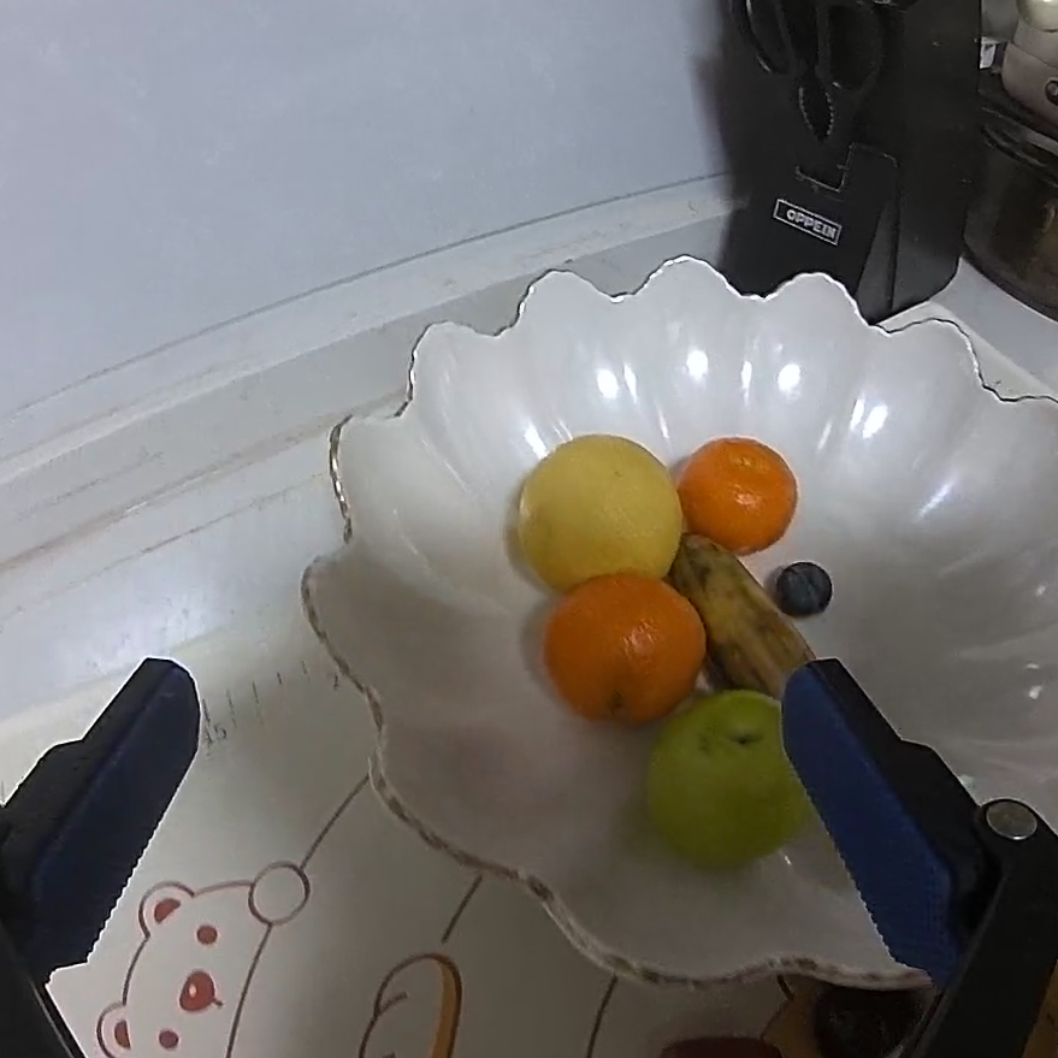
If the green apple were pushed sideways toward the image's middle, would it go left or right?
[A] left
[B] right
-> A
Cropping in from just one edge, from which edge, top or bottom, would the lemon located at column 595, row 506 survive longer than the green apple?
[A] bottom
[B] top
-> A
